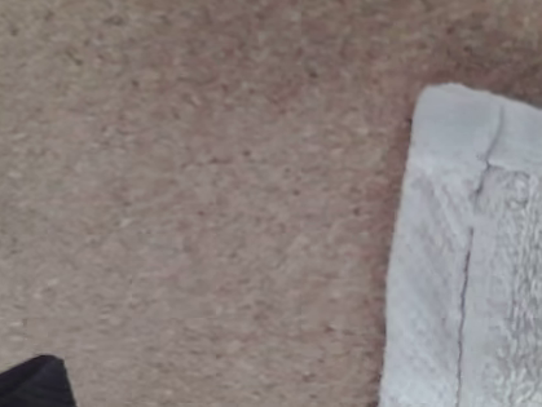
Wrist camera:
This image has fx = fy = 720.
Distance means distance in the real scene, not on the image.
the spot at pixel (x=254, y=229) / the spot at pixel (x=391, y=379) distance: 1.3in
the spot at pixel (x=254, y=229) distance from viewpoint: 4.5in
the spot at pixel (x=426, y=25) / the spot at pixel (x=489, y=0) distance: 0.4in
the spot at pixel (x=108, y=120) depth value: 4.6in
